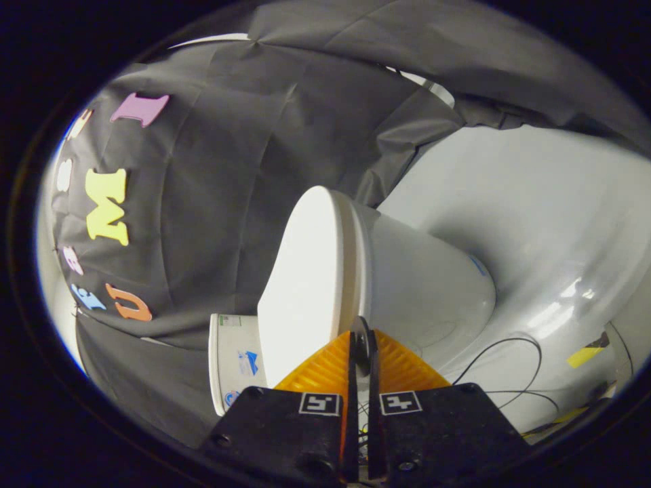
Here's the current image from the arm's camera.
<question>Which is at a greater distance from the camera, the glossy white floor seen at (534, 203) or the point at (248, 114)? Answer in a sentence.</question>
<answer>Between the glossy white floor seen at (534, 203) and the point at (248, 114), the greater distance from the camera belongs to the point at (248, 114).</answer>
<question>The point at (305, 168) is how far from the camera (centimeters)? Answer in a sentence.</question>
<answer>Seen from the camera, the point at (305, 168) lies at a depth of 81.6 cm.</answer>
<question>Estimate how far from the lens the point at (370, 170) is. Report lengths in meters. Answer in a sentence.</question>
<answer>The depth of the point at (370, 170) is 0.855 m.</answer>
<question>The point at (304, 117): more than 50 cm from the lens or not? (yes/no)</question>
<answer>yes</answer>
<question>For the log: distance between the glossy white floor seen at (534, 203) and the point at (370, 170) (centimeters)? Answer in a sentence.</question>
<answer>The glossy white floor seen at (534, 203) and the point at (370, 170) are 66.0 cm apart.</answer>
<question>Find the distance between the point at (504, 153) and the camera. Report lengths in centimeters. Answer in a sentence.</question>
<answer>From the viewpoint of this photo, the point at (504, 153) is 39.1 cm away.</answer>
